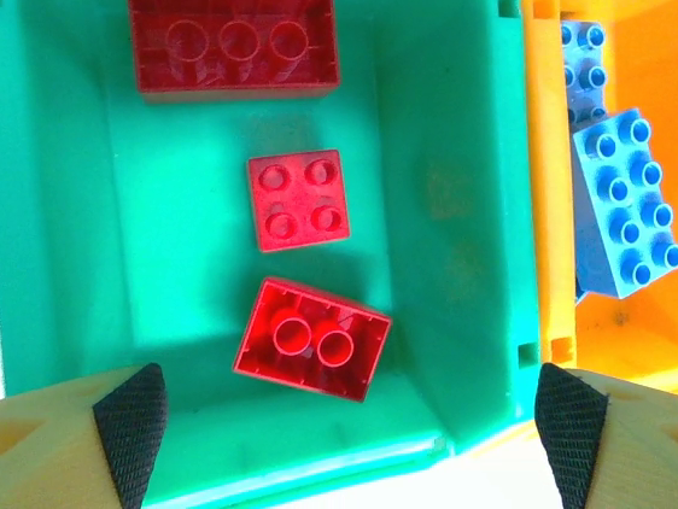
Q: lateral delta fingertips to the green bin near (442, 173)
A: Right: 2.7 cm.
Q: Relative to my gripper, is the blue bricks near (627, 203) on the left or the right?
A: Right.
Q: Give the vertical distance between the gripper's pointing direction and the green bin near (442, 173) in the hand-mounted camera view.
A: Up: 2.0 cm.
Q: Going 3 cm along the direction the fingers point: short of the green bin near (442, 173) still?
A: Yep.
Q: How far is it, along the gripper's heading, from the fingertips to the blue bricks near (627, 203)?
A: 8.6 cm.
